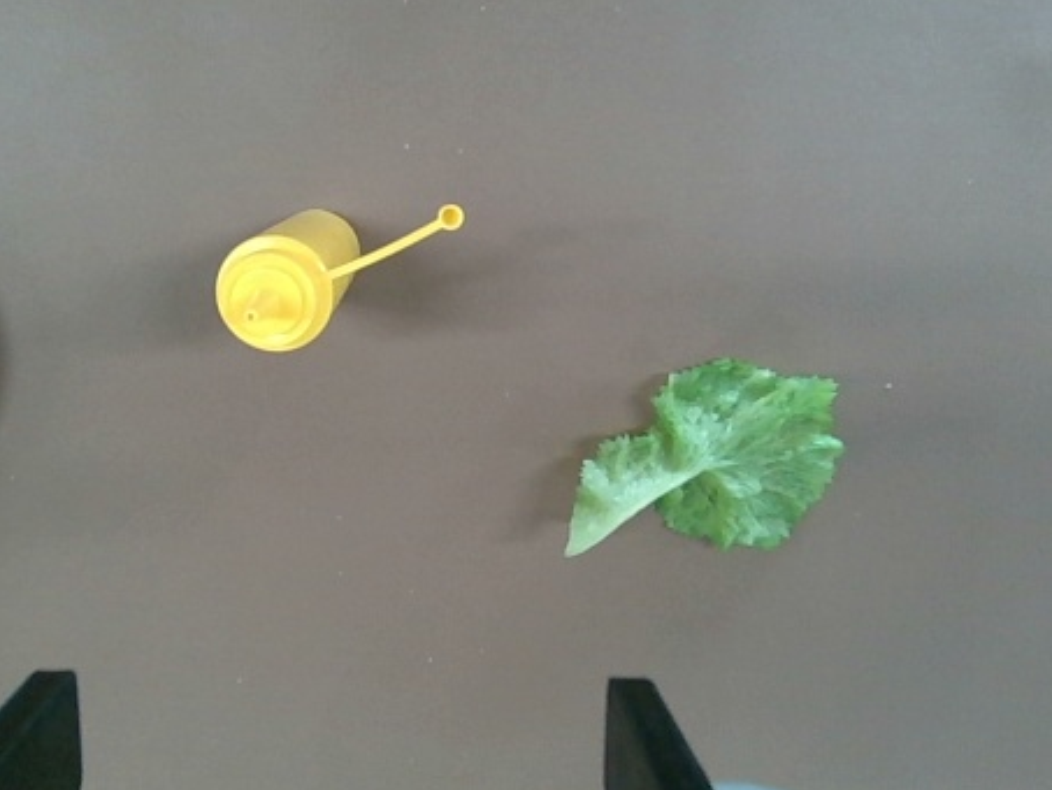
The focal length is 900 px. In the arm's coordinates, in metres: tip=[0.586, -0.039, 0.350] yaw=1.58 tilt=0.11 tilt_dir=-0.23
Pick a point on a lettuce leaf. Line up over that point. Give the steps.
Lettuce leaf: at (721, 463)
Spot straight below the gripper: (400, 336)
Gap right in the image ≈ 0.177 m
Gap up in the image ≈ -0.069 m
Image right, in the arm's axes = (cos(yaw), sin(yaw)) = (cos(1.58), sin(1.58)) = (-0.009, 1.000)
Image up, in the arm's axes = (-sin(yaw), cos(yaw)) = (-1.000, -0.009)
Move = gap right × image right + gap up × image up = 0.177 × (-0.009, 1.000) + (-0.069) × (-1.000, -0.009) = (0.067, 0.178) m
New position = tip + move = (0.586, -0.039) + (0.067, 0.178) = (0.653, 0.139) m
Distance to move = √(0.067² + 0.178²) = 0.190 m
Lined up before moving (within 0.02 m)? 0.190 ≥ 0.02, so no
